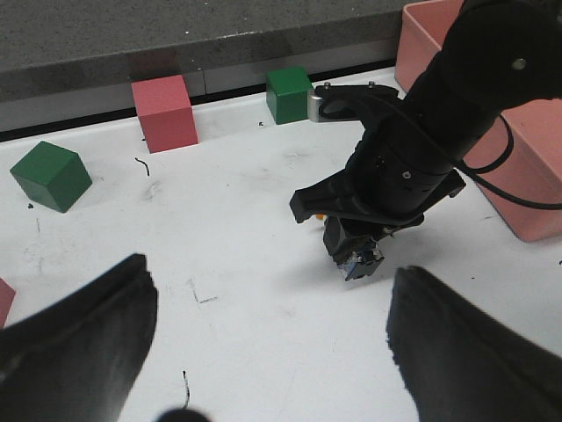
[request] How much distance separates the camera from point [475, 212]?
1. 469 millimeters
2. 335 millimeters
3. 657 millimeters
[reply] 1
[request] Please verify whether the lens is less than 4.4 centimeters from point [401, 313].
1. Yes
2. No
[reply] 2
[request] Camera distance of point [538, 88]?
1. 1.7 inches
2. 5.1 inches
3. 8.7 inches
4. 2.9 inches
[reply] 3
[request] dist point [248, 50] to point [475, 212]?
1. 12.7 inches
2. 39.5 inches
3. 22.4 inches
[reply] 1
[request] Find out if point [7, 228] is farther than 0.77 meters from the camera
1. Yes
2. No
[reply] 2
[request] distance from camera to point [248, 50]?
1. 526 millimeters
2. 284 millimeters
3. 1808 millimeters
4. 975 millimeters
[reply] 1
